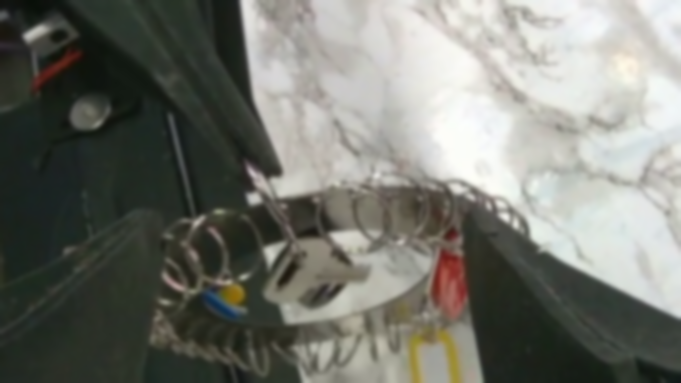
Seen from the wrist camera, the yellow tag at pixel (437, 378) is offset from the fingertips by 5.6 cm right.
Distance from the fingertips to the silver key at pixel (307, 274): 5.5 cm.
